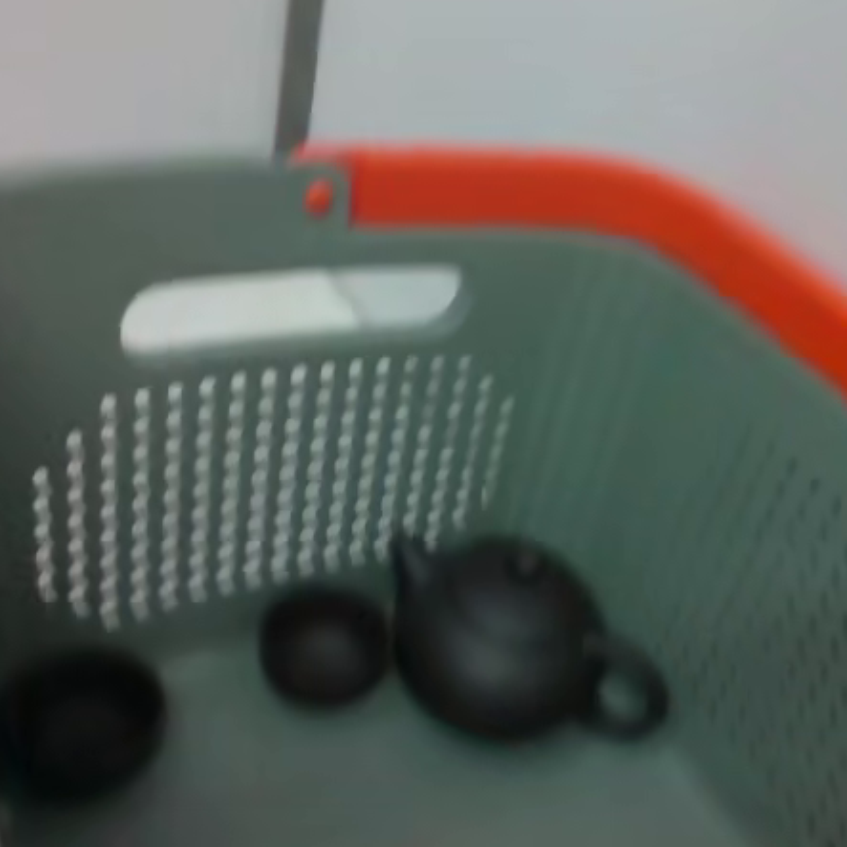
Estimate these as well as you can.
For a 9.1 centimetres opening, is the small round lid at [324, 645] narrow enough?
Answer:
Yes
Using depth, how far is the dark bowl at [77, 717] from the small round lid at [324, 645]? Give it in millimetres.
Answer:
Approximately 85 millimetres
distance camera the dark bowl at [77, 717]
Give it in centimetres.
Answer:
Approximately 38.5 centimetres
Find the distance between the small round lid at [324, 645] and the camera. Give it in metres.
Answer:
Approximately 0.427 metres
